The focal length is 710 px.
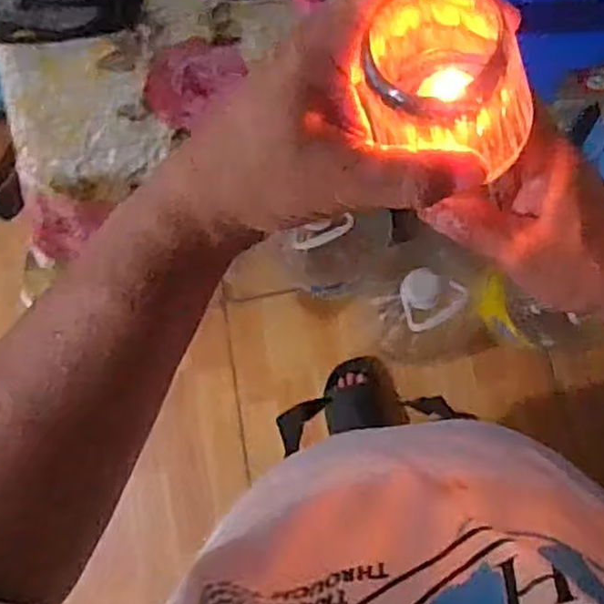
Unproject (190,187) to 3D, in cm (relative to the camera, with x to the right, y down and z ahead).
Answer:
(-4.1, -4.7, 28.4)

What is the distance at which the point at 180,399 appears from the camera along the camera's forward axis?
1467 mm

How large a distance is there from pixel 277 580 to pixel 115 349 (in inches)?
5.10

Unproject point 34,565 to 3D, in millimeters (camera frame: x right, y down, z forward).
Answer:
(-110, 110, 338)

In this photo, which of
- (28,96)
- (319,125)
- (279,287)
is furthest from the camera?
(279,287)

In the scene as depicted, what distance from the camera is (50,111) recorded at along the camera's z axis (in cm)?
78.4

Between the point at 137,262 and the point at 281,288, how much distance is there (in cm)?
117.7

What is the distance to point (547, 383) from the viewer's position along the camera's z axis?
1.348m

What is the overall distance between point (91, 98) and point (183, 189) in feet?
1.833

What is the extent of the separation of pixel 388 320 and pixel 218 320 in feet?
1.155

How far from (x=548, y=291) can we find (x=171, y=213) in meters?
0.174

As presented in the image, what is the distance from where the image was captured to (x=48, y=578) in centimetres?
34.3

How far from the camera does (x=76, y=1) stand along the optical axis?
0.801 m

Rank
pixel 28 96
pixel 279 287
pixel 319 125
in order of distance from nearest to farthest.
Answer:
pixel 319 125
pixel 28 96
pixel 279 287

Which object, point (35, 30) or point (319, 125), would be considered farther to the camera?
point (35, 30)

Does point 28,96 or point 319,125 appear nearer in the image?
point 319,125

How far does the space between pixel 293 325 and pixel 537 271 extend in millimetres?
1155

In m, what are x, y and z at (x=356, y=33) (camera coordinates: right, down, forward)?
(0.021, -0.100, 0.253)

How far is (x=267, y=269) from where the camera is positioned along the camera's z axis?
146.7cm

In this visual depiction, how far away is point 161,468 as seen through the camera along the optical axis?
145.7cm

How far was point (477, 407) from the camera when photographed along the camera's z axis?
141.3cm

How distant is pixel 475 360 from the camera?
1404 millimetres
